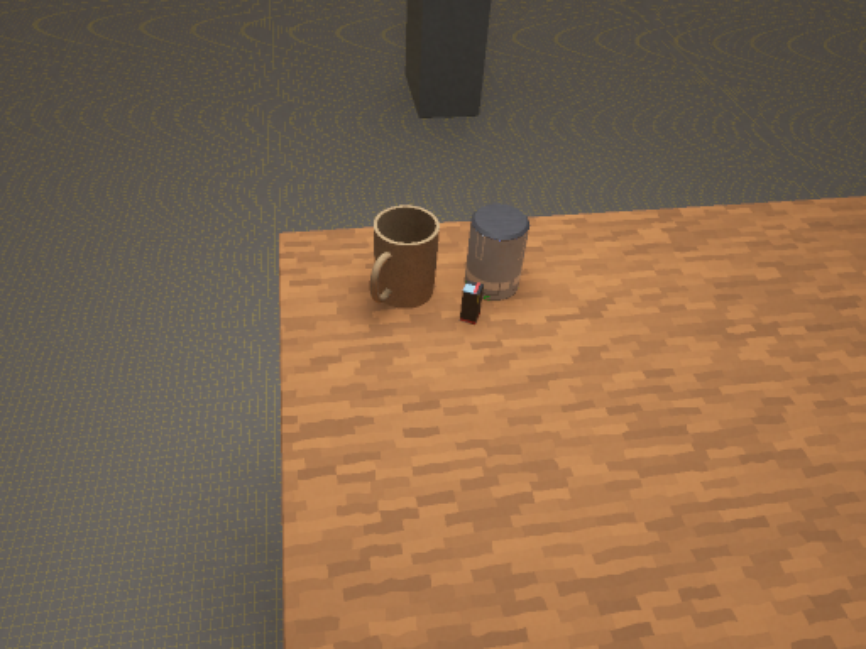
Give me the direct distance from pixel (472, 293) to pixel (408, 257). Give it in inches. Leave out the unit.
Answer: 4
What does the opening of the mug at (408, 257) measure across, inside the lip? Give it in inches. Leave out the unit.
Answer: 3
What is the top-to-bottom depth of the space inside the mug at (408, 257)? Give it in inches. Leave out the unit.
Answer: 4
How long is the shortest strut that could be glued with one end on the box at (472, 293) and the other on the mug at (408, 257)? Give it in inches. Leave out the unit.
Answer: 2
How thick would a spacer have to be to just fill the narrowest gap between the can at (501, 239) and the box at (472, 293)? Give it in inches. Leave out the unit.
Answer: 1
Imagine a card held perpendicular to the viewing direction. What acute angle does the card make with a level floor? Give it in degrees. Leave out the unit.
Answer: 45
